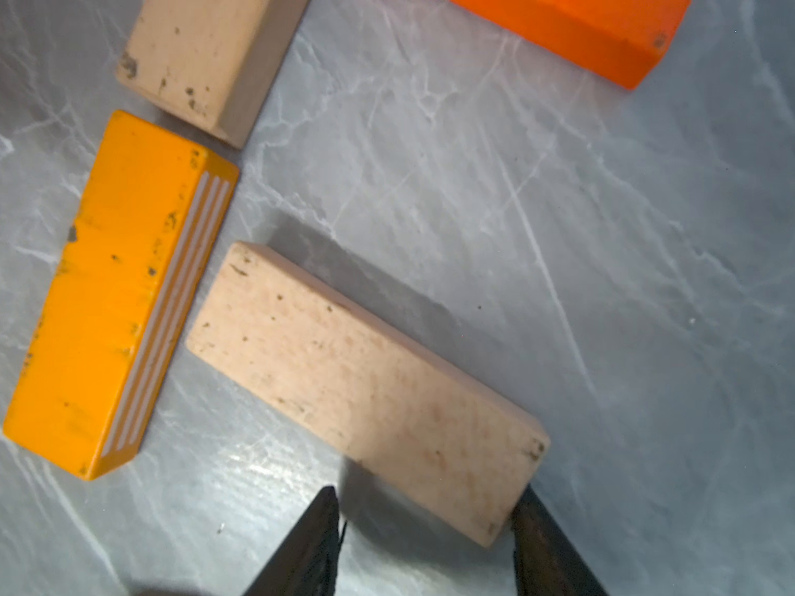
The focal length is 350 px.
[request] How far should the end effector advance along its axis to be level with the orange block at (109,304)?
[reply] Approx. 1.7cm.
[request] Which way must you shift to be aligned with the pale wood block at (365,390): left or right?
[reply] The pale wood block at (365,390)? left.
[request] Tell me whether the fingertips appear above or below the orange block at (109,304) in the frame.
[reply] The fingertips appear below the orange block at (109,304) in the frame.
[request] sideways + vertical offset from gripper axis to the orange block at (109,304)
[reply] 8.2cm to the left and 4.8cm up in the tool frame.
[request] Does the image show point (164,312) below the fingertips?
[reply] No.
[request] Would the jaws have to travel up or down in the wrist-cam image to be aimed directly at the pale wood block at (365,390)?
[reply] Up, in the image.
